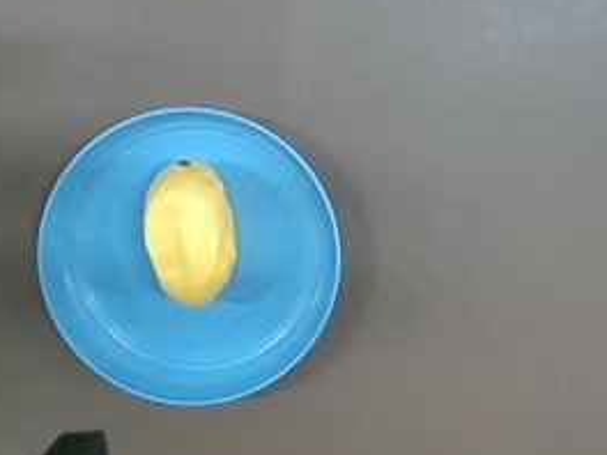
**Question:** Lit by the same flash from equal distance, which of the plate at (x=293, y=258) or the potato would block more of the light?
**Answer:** the plate

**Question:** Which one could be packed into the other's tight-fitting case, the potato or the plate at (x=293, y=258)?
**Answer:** the potato

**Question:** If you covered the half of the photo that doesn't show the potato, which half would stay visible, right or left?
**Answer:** left

